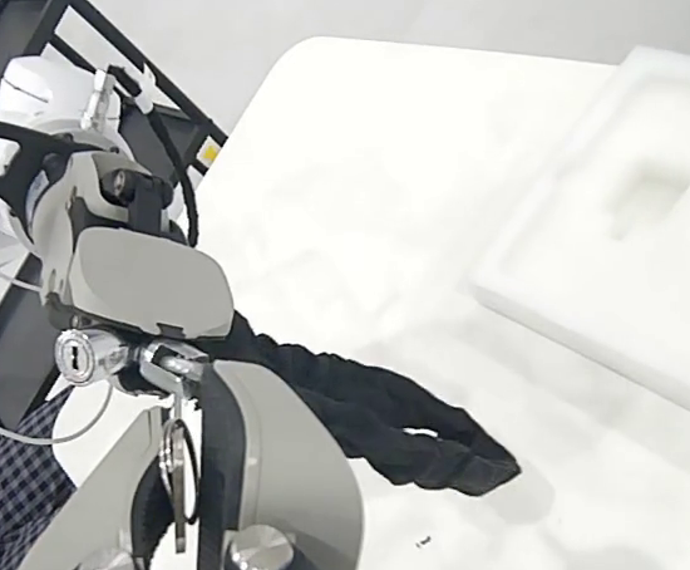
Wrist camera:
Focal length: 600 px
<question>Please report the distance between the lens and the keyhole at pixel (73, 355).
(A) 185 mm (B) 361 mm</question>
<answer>A</answer>
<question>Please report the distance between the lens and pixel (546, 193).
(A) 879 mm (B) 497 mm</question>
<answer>B</answer>
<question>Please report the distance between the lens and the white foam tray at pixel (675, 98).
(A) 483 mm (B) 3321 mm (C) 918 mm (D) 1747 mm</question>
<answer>A</answer>
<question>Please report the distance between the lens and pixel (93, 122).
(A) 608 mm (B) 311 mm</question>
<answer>B</answer>
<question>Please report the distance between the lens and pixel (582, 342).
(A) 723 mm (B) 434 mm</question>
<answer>B</answer>
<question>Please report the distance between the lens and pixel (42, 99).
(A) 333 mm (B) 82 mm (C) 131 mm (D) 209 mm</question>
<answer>A</answer>
